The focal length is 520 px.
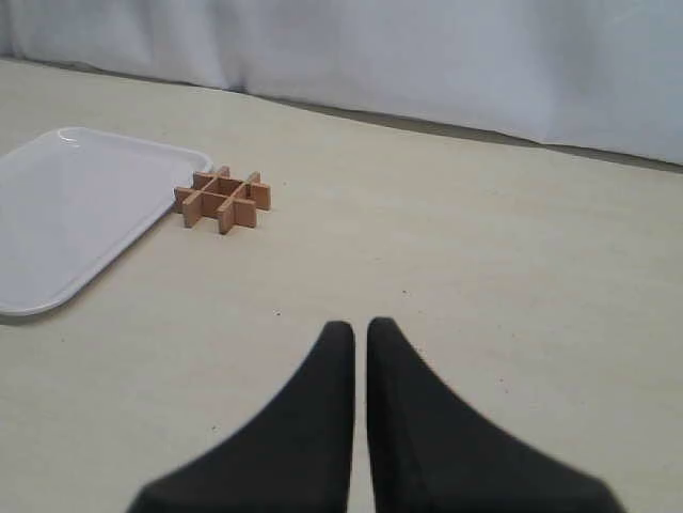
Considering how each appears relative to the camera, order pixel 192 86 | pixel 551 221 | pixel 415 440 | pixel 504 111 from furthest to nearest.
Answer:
pixel 192 86, pixel 504 111, pixel 551 221, pixel 415 440

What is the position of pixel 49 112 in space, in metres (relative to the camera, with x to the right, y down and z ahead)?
(-0.351, -0.148, 0.641)

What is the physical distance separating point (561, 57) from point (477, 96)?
10.0cm

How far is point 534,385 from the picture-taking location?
35.2 cm

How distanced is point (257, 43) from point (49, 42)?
308 mm

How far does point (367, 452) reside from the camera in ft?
0.997

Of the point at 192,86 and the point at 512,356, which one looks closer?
the point at 512,356

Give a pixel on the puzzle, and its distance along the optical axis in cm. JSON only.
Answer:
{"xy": [222, 199], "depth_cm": 47.0}

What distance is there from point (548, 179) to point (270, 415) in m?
0.586

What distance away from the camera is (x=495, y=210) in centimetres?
53.5

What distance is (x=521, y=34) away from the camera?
594 mm

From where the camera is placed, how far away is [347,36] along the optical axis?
647 millimetres

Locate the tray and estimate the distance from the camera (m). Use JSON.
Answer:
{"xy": [63, 214], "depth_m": 0.469}

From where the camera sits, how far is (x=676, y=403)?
13.76 inches

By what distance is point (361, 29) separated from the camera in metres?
0.637

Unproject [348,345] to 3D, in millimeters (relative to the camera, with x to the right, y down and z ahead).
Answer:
(2, 21, 102)

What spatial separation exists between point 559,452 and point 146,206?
38.6 cm

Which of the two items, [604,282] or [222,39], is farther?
[222,39]

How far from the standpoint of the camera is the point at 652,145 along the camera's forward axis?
62.8 cm
